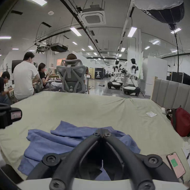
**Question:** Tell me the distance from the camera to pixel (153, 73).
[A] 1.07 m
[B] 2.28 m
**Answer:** B

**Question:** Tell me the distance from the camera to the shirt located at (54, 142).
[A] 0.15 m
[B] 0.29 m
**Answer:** B

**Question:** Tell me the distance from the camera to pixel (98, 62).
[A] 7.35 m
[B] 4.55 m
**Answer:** A

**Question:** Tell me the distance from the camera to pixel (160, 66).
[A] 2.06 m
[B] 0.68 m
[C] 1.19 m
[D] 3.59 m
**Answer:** A

